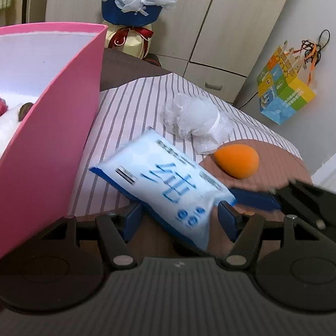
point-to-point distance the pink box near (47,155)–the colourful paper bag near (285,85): 0.647 m.
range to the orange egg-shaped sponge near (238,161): 0.207 m.
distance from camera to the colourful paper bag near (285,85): 0.522 m.
